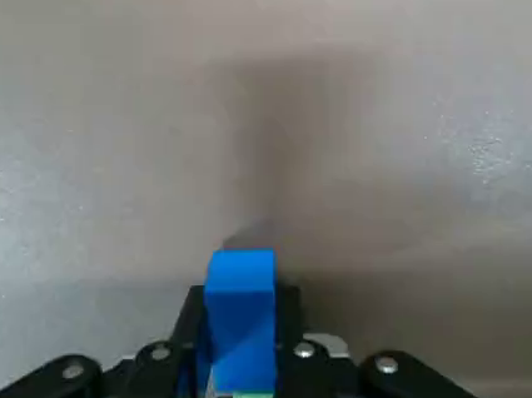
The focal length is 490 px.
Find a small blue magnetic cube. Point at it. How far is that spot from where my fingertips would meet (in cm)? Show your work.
Where the fingertips would meet: pixel (247, 307), depth ≈ 15.6 cm
Small blue magnetic cube: pixel (240, 279), depth ≈ 13.2 cm
Ahead = object depth - fingertip depth = 13.2 - 15.6 = -2.4 cm
Right of the fingertips ≈ -0.1 cm
Down from the fingertips ≈ -1.6 cm
Straight-line distance = √(ahead² + right² + down²) = √((-2.4)² + (-0.1)² + (-1.6)²) = 2.9 cm
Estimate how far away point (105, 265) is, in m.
0.156
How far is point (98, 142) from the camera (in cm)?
14.3
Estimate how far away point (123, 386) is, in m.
0.097
